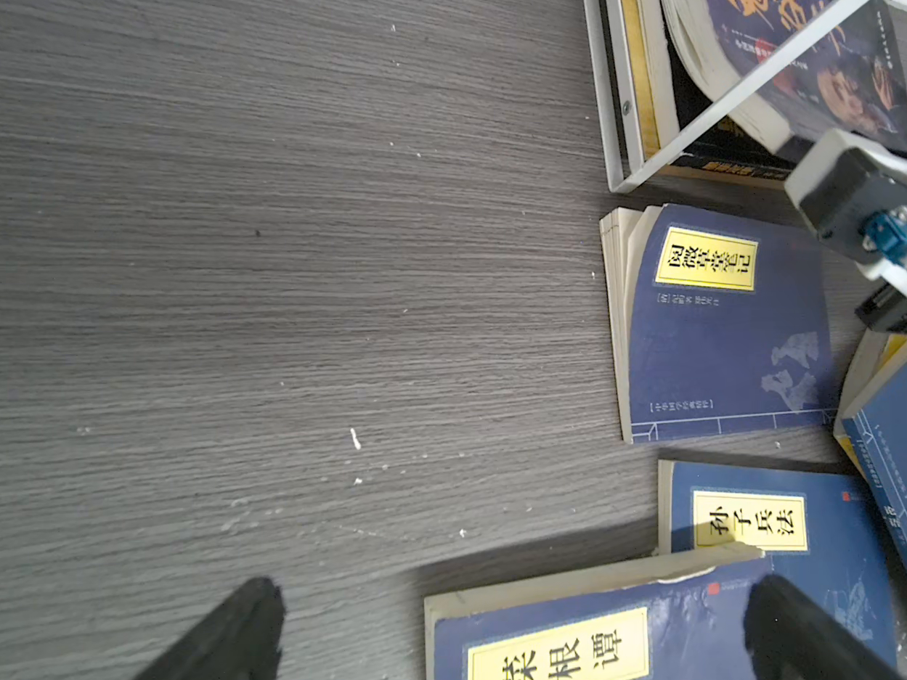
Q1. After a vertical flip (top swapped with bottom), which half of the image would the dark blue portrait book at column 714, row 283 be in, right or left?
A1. Right.

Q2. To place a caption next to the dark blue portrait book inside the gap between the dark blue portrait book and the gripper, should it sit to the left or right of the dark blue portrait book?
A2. Left.

